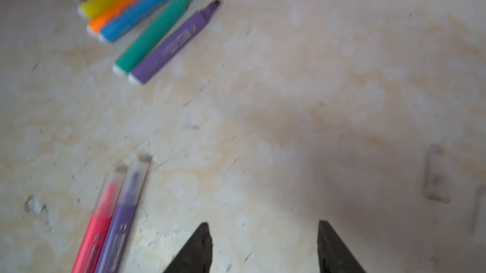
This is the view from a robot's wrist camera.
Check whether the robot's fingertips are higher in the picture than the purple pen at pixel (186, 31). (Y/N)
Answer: N.
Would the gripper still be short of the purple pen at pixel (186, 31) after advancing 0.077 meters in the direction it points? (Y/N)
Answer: Y.
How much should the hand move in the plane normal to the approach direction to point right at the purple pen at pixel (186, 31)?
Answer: 3.4 inches to the left, 2.5 inches up.
